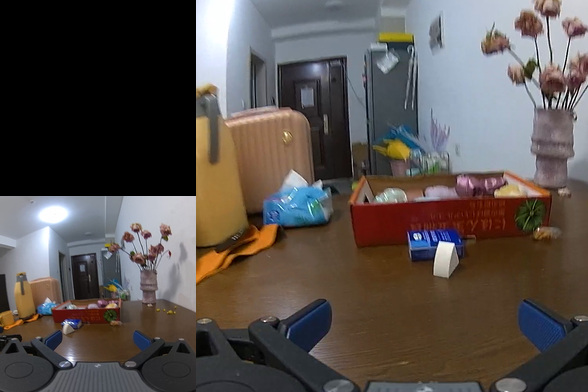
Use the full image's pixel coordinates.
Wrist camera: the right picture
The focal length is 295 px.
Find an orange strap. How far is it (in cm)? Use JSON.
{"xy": [227, 258], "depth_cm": 40.0}
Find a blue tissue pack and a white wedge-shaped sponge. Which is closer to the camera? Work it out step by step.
Blue tissue pack: pixel (298, 207), depth ≈ 52.6 cm
White wedge-shaped sponge: pixel (445, 260), depth ≈ 35.8 cm
Depths: 35.8 < 52.6
Closer to the camera: white wedge-shaped sponge
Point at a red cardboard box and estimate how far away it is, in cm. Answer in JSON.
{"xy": [451, 219], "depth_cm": 44.7}
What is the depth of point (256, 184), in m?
0.59
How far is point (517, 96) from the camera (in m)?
1.26
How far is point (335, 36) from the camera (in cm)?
387.8
